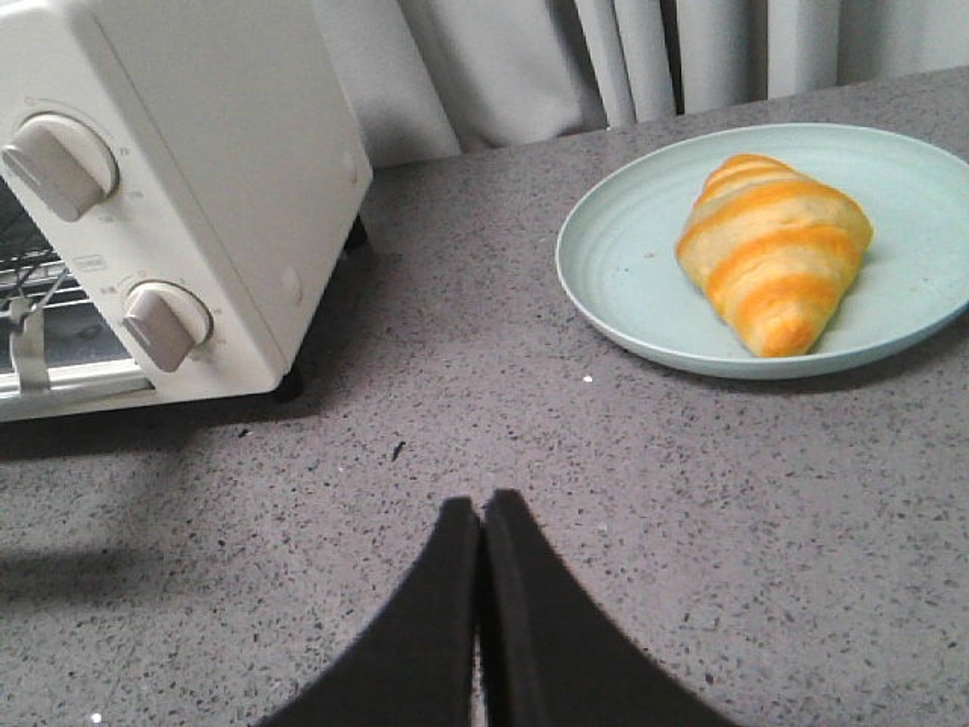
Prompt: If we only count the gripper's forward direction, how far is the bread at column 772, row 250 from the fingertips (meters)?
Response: 0.209m.

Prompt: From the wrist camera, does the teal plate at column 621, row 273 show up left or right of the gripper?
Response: Right.

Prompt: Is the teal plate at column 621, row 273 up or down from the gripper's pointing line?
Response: Down.

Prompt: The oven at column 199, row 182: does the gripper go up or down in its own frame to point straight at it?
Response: Up.

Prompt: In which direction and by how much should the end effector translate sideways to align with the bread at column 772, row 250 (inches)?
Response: Right: 4.8in.

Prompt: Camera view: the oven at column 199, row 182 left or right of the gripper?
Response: Left.

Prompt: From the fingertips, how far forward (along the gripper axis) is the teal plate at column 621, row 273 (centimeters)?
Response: 28.4cm.

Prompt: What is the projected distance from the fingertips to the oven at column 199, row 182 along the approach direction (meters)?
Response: 0.210m.

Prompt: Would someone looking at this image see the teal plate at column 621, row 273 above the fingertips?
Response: Yes.

